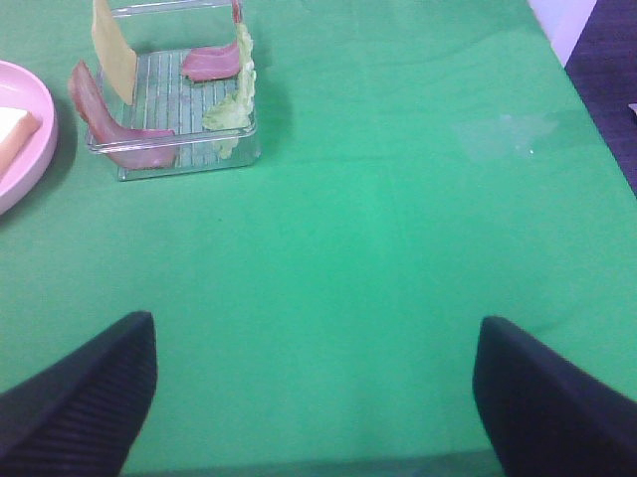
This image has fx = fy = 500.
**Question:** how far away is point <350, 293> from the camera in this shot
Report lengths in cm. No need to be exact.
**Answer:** It's about 36 centimeters away.

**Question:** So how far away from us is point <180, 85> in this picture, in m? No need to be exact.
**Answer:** About 0.49 meters from the camera.

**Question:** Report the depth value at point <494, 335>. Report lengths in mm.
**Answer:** Roughly 110 millimeters.

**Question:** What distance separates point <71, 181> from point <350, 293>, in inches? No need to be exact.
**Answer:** roughly 10 inches

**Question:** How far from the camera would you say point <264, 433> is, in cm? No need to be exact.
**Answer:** Estimated at 31 centimeters.

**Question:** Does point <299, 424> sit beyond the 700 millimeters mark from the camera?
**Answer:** no

